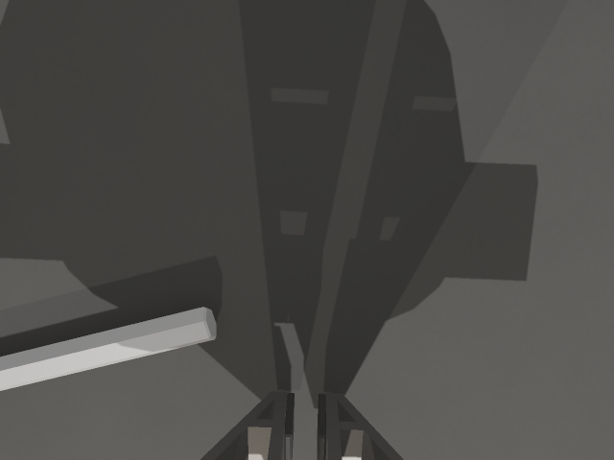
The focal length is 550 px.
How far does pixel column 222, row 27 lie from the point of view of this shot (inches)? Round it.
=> ~4 inches
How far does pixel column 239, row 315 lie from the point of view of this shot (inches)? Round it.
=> ~5 inches
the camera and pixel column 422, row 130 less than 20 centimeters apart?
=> Yes
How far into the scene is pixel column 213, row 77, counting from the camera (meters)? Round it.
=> ~0.11 meters
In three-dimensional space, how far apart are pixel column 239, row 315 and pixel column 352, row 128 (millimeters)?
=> ~47 millimeters
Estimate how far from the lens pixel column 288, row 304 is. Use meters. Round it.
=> ~0.12 meters
